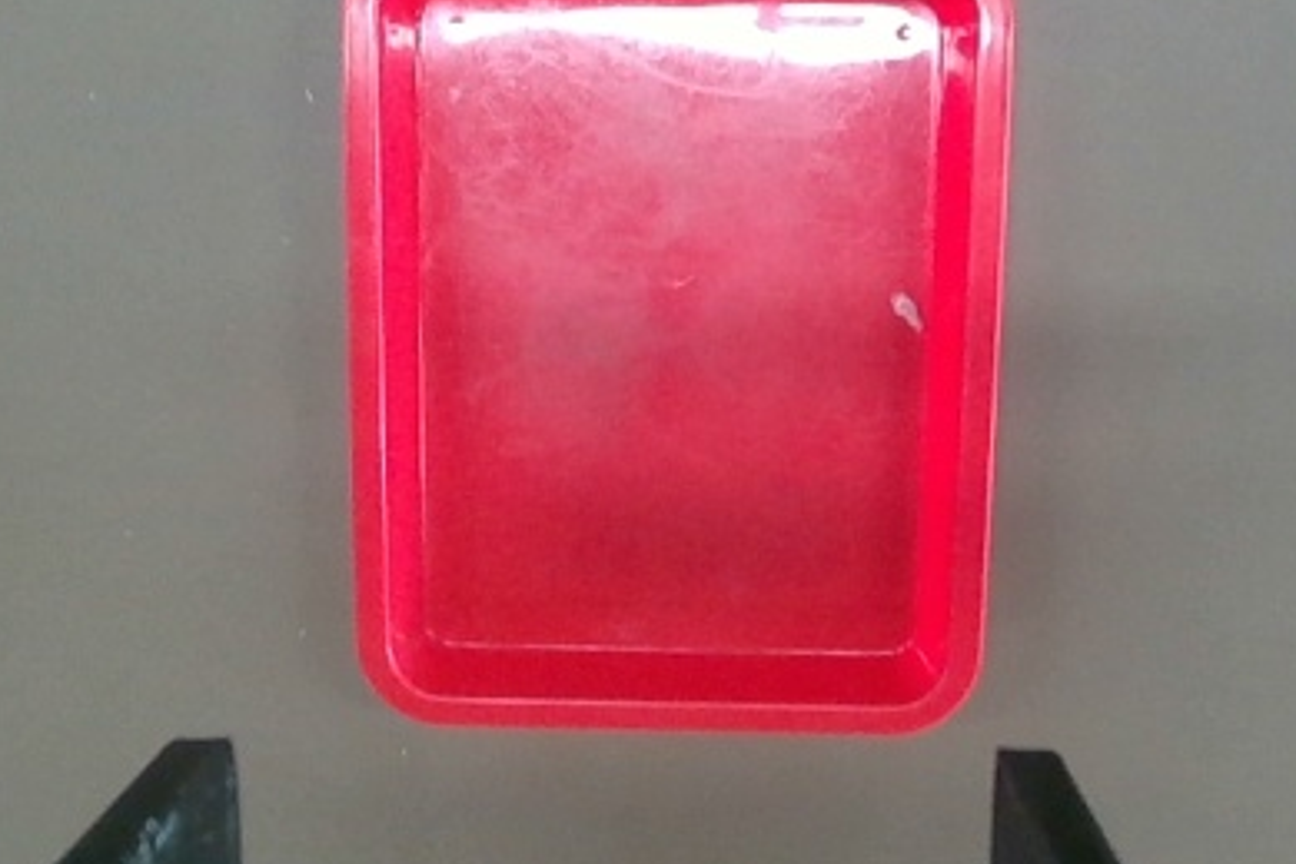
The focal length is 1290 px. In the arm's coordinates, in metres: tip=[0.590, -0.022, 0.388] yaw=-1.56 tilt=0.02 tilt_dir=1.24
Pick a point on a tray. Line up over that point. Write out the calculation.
Tray: at (679, 171)
Where the gripper would land: (695, 347)
Gap right in the image ≈ -0.006 m
Gap up in the image ≈ 0.076 m
Image right, in the arm's axes = (cos(yaw), sin(yaw)) = (cos(-1.56), sin(-1.56)) = (0.011, -1.000)
Image up, in the arm's axes = (-sin(yaw), cos(yaw)) = (1.000, 0.011)
Move = gap right × image right + gap up × image up = -0.006 × (0.011, -1.000) + 0.076 × (1.000, 0.011) = (0.076, 0.007) m
New position = tip + move = (0.590, -0.022) + (0.076, 0.007) = (0.666, -0.015) m
Distance to move = √(0.076² + 0.007²) = 0.076 m
Lined up to begin with (within 0.02 m)? 0.076 ≥ 0.02, so no
